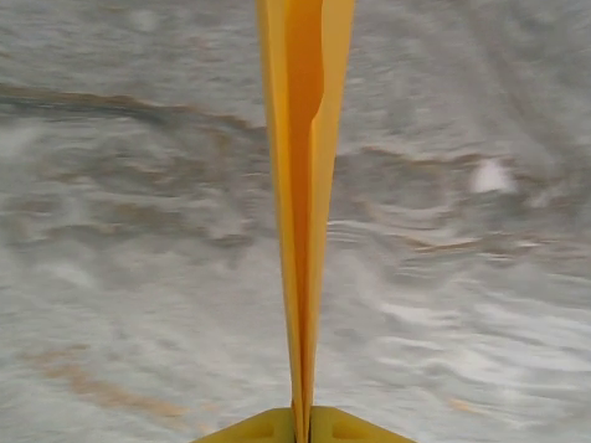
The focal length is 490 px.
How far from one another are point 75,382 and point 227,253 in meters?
0.085

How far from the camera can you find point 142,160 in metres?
0.215

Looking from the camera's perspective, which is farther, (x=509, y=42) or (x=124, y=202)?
(x=509, y=42)

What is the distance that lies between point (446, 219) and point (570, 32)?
0.120 m

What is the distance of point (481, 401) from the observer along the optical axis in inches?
9.12

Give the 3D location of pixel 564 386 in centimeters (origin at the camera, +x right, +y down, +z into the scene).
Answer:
(13.6, 8.3, 24.0)

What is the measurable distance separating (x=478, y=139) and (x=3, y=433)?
253mm

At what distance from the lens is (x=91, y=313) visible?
206 millimetres

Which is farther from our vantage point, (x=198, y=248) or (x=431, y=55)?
(x=431, y=55)

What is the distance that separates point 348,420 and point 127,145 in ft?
0.561

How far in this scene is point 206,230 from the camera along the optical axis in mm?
217

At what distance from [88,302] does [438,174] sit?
0.171 m

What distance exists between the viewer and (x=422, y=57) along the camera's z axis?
0.241 meters

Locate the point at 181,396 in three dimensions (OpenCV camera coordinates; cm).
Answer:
(-5.0, 7.7, 20.9)

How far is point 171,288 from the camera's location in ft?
0.698

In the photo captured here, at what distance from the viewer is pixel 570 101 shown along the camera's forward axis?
0.253 meters

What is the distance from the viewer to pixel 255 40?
229 mm

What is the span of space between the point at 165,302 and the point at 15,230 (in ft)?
0.228

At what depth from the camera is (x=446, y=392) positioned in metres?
0.229

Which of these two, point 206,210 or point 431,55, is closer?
point 206,210

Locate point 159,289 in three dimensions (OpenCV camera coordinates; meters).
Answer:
(-0.060, 0.030, 0.212)
